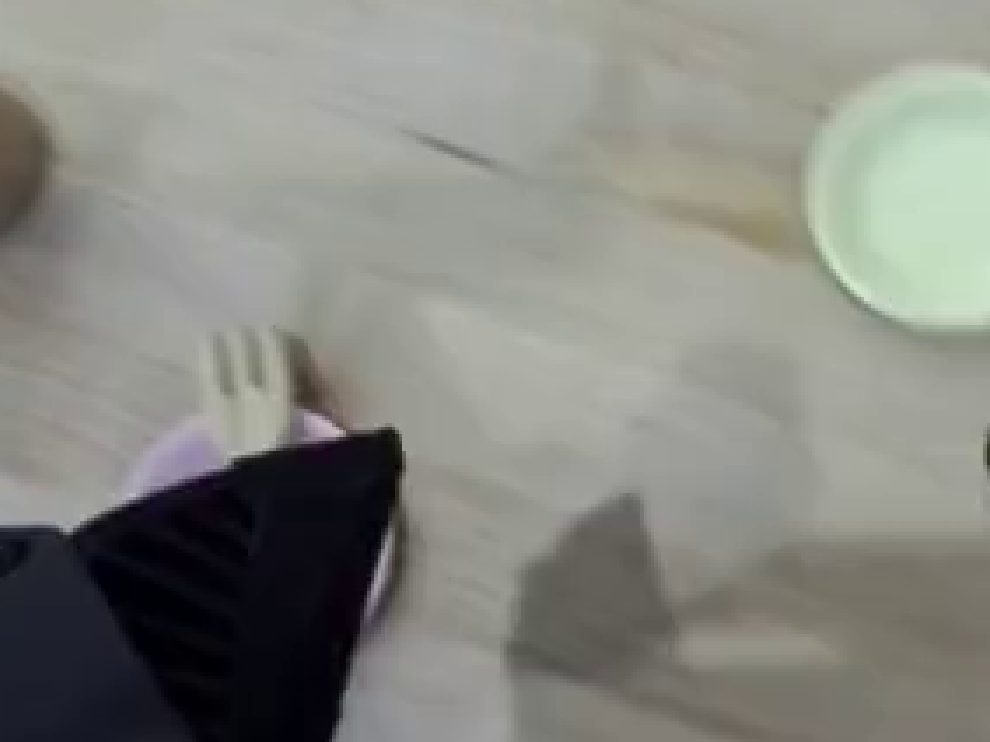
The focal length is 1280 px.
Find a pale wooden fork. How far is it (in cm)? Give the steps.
Pixel: (253, 355)
Edges: (201, 393), (299, 393)
Apparent span = 299 − 201 = 98 px
True span ≈ 2.8 cm
Depth = focal length × true span / apparent span = 1280 × 2.8 / 98 = 36.6 cm
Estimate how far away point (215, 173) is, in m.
0.39
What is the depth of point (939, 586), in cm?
35.8
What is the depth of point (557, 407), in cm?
37.3
